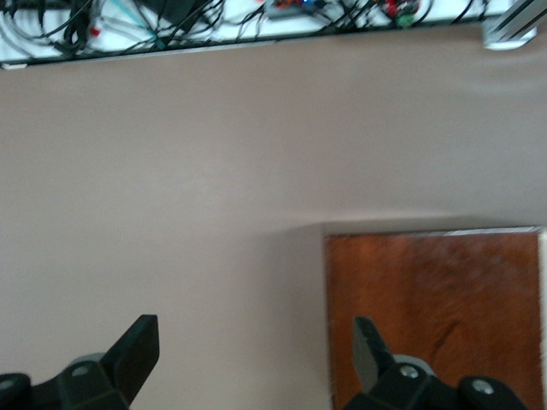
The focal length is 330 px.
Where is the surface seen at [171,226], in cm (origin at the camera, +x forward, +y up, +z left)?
(67.4, -3.7, 21.3)

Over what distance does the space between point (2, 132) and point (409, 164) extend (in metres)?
0.848

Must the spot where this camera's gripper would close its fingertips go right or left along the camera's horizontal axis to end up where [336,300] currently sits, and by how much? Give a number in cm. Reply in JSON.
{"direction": "right", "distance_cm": 8.8}

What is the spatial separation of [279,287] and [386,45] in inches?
19.84

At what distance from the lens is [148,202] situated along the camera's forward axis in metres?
0.678

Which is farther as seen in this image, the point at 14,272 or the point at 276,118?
the point at 14,272

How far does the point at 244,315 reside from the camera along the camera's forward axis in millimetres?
663

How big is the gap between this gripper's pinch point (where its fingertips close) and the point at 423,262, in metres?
0.317

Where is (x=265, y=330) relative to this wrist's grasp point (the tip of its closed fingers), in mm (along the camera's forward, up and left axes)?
(495, -180, 11)

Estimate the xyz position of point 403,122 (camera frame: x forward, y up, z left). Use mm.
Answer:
(616, 161, -238)

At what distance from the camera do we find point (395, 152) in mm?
620

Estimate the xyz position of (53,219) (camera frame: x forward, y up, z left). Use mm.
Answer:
(703, -24, 477)

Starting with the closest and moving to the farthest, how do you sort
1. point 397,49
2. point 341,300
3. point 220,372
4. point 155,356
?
1. point 155,356
2. point 341,300
3. point 397,49
4. point 220,372

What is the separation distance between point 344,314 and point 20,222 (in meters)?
0.711

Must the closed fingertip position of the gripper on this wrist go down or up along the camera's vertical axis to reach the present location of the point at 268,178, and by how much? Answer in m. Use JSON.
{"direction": "up", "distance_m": 0.122}

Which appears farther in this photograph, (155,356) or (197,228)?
(197,228)

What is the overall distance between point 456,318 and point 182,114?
23.05 inches

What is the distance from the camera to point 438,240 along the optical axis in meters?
0.411

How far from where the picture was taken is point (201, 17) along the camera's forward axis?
0.642m

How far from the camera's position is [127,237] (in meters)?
0.685

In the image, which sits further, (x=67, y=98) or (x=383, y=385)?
(x=67, y=98)

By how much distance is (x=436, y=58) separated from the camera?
60.6 cm

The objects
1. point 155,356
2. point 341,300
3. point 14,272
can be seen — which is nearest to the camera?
point 155,356

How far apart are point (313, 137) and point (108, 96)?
1.409ft

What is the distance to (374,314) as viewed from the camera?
42.3 cm

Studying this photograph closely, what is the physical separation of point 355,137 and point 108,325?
2.098ft

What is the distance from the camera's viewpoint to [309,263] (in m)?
0.645
